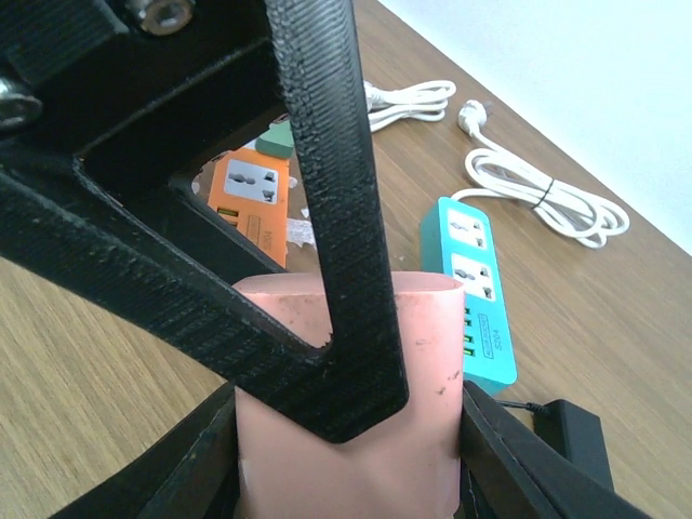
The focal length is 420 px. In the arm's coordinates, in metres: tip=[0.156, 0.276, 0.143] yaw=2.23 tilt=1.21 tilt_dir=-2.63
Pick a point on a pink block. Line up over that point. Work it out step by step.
Pink block: at (397, 470)
Going straight down, the gripper lands at: (349, 406)
Offset right in the image ≈ 0.002 m
Offset up in the image ≈ -0.017 m
Image right, in the arm's axes = (cos(yaw), sin(yaw)) = (cos(2.23), sin(2.23)) = (-0.612, 0.790)
Image up, in the arm's axes = (-sin(yaw), cos(yaw)) = (-0.790, -0.612)
Move = offset right × image right + offset up × image up = 0.002 × (-0.612, 0.790) + (-0.017) × (-0.790, -0.612) = (0.012, 0.012) m
Goal = tip + move = (0.156, 0.276) + (0.012, 0.012) = (0.168, 0.288) m
Length of the move = √(0.012² + 0.012²) = 0.017 m
Already lined up (within 0.02 m)? 0.017 < 0.02, so yes
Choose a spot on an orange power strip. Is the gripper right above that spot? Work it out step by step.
Orange power strip: at (249, 195)
Going straight down, the gripper lands at: (349, 406)
Offset right in the image ≈ -0.031 m
Offset up in the image ≈ 0.169 m
Image right, in the arm's axes = (cos(yaw), sin(yaw)) = (cos(2.23), sin(2.23)) = (-0.612, 0.790)
Image up, in the arm's axes = (-sin(yaw), cos(yaw)) = (-0.790, -0.612)
Move = offset right × image right + offset up × image up = -0.031 × (-0.612, 0.790) + 0.169 × (-0.790, -0.612) = (-0.115, -0.128) m
Goal = tip + move = (0.156, 0.276) + (-0.115, -0.128) = (0.041, 0.148) m
Length of the move = √((-0.115)² + (-0.128)²) = 0.172 m
Lined up (within 0.02 m)? 0.172 ≥ 0.02, so no
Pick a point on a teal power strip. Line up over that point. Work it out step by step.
Teal power strip: at (457, 245)
Going straight down, the gripper lands at: (349, 406)
Offset right in the image ≈ 0.126 m
Offset up in the image ≈ 0.181 m
Image right, in the arm's axes = (cos(yaw), sin(yaw)) = (cos(2.23), sin(2.23)) = (-0.612, 0.790)
Image up, in the arm's axes = (-sin(yaw), cos(yaw)) = (-0.790, -0.612)
Move = offset right × image right + offset up × image up = 0.126 × (-0.612, 0.790) + 0.181 × (-0.790, -0.612) = (-0.220, -0.011) m
Goal = tip + move = (0.156, 0.276) + (-0.220, -0.011) = (-0.064, 0.265) m
Length of the move = √((-0.220)² + (-0.011)²) = 0.220 m
Already lined up (within 0.02 m)? 0.220 ≥ 0.02, so no
